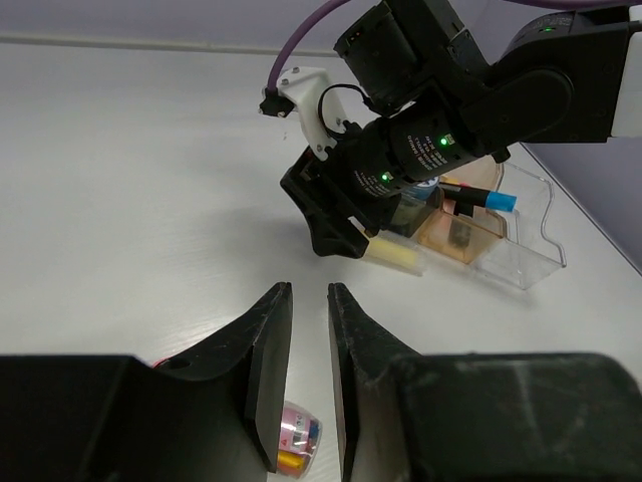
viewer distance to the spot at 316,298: 0.388 m
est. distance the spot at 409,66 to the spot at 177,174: 0.285 m
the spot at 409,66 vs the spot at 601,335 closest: the spot at 409,66
